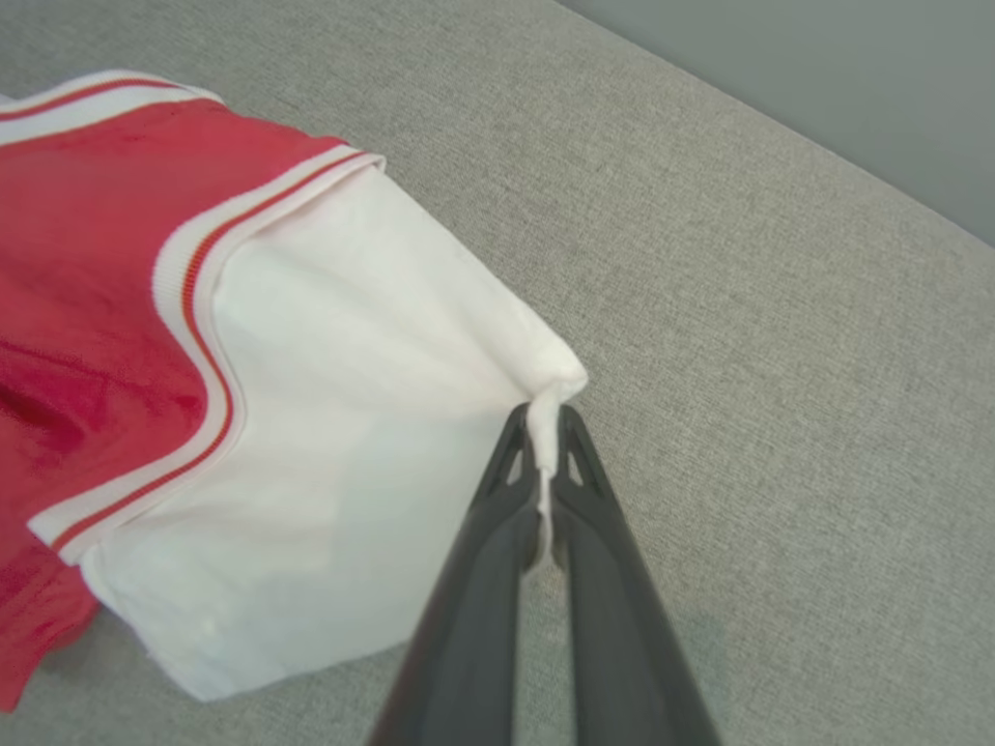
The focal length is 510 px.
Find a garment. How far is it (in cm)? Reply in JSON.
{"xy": [192, 330], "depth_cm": 13.1}
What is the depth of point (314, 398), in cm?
13.6
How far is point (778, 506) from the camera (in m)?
0.182
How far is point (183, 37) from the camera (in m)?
0.193
